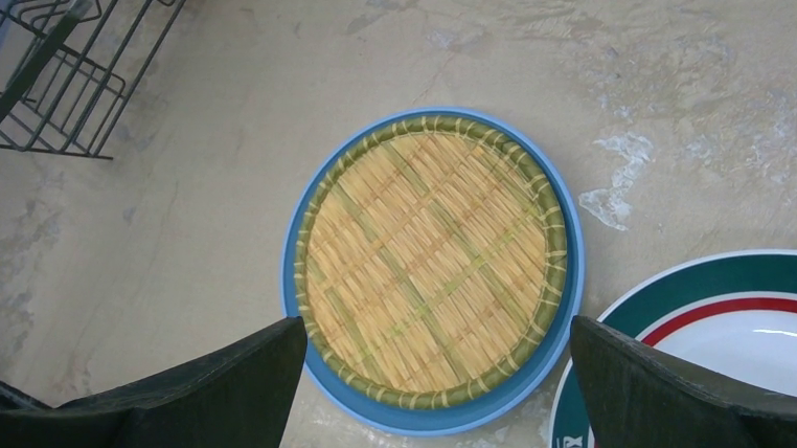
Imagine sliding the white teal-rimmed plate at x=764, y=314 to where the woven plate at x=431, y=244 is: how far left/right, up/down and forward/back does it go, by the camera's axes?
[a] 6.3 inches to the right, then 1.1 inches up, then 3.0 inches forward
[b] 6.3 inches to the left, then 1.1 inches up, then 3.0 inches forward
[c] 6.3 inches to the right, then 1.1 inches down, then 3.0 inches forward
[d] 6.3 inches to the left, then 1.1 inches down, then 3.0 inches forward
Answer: b
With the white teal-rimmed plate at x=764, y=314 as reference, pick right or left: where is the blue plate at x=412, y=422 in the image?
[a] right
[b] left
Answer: b
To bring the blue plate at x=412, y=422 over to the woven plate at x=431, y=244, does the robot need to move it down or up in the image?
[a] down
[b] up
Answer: b
